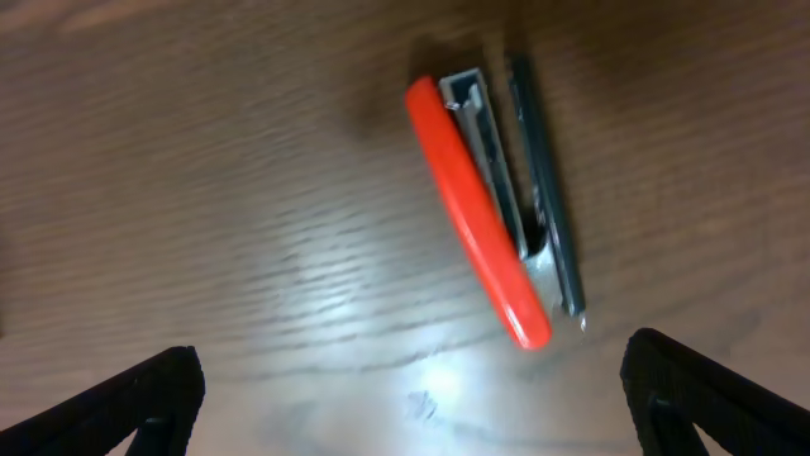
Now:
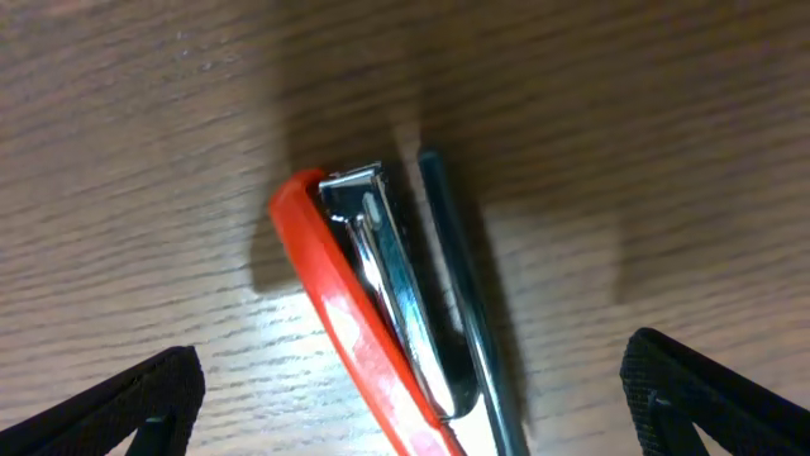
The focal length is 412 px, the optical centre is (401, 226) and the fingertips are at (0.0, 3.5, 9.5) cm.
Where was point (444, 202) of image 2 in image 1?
[527, 96]
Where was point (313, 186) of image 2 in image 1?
[436, 82]
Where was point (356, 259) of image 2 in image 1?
[464, 135]
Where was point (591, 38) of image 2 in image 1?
out of view
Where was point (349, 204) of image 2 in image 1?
[460, 93]
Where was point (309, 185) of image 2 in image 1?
[433, 81]
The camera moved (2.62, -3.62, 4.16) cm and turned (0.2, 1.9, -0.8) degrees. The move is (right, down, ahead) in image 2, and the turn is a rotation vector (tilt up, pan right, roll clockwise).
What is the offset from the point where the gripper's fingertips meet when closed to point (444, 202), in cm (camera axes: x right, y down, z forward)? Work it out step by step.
Match in image 1: (527, 96)
Lens distortion: small
Corrected for the turn = (527, 96) rotated by (-0.2, -1.9, 0.8) degrees = (514, 100)
Disparity in y = 100 - 202 = -102 px
Pixels from centre = 100 - 226 = -126 px
Depth = (focal length * move down - pixels from centre * move ahead) / disparity = (412 * (-3.62) - (-126) * 4.16) / (-102) = (-1491.44 - (-524.16)) / (-102) = -967.28 / (-102) = 9.5 cm
Right of the camera = (x - centre x) * depth / focal length = (444 - 401) * 9.5 / 412 = 1.0 cm
Down from the camera = (y - centre y) * depth / focal length = (202 - 226) * 9.5 / 412 = -0.6 cm
From the fingertips = (right, down, depth) - fingertips = (1.0, -0.6, 9.5) - (0.0, 3.5, 9.5) = (1.0, -4.1, 0.0) cm
Between the fingers? no
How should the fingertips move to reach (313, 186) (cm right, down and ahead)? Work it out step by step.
Match in image 1: (436, 82)
Lens distortion: small
Corrected for the turn = (436, 82) rotated by (-0.2, -1.9, 0.8) degrees = (424, 84)
Disparity in x = 424 - 313 = 111 px
Pixels from centre = 424 - 401 = 23 px
Depth = (focal length * move right - pixels from centre * move ahead) / disparity = (412 * 2.62 - 23 * 4.16) / 111 = (1079.44 - 95.68) / 111 = 983.76 / 111 = 8.9 cm
Right of the camera = (x - centre x) * depth / focal length = (313 - 401) * 8.9 / 412 = -1.9 cm
Down from the camera = (y - centre y) * depth / focal length = (186 - 226) * 8.9 / 412 = -0.9 cm
From the fingertips = (right, down, depth) - fingertips = (-1.9, -0.9, 8.9) - (0.0, 3.5, 9.5) = (-1.9, -4.4, -0.6) cm
Between the fingers? no
